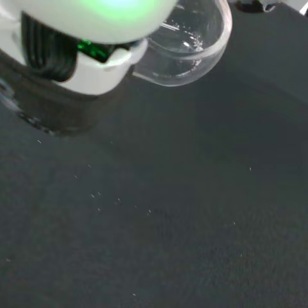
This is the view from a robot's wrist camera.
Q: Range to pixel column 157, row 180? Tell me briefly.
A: Roughly 27.7 centimeters from the viewpoint.
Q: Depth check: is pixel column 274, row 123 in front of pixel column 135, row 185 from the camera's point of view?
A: No
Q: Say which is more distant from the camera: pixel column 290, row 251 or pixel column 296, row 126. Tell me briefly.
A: The more distant is pixel column 296, row 126.
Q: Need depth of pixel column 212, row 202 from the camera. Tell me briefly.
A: It's 28.7 centimeters away.
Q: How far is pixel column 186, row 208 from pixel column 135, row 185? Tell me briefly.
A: Straight line: 4.0 centimeters.
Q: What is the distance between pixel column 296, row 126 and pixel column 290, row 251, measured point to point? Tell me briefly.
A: It's about 17.6 centimeters.
